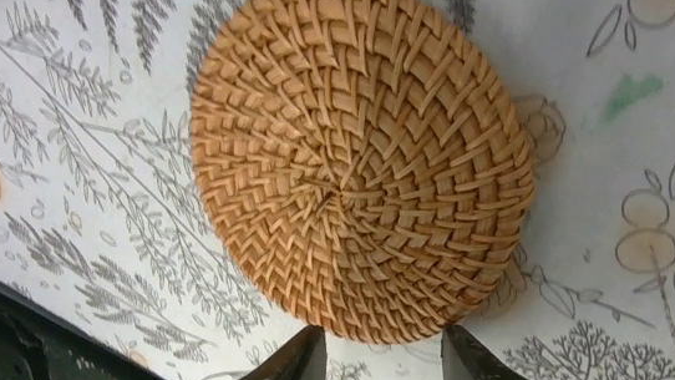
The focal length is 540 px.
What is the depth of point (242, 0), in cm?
13.5
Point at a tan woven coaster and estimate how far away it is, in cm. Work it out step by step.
Location: (360, 150)
Opposite edges: (225, 25), (490, 290)
Span in the image = √((490 − 225)² + (290 − 25)²) = 375 px
True span ≈ 9.4 cm
Depth = focal length × true span / span in the image = 540 × 9.4 / 375 = 13.5 cm
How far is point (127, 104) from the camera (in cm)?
16.9
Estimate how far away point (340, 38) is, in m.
0.12
